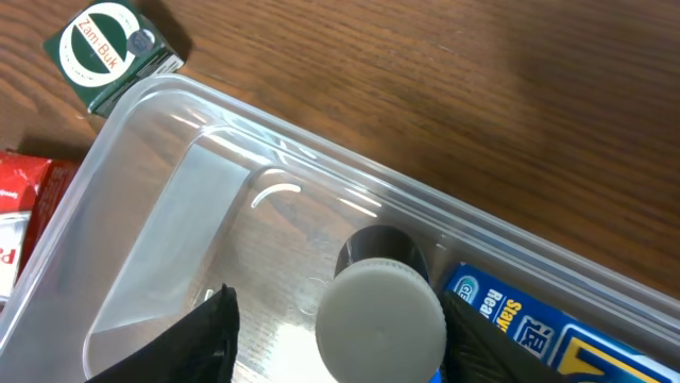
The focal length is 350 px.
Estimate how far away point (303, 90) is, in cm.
21.2
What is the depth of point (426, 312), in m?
0.074
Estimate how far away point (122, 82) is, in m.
0.205
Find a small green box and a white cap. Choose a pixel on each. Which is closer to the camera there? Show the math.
Small green box: at (109, 49), depth ≈ 20.8 cm
White cap: at (380, 325), depth ≈ 7.6 cm
Compare the depths: 7.6 < 20.8
Closer to the camera: white cap
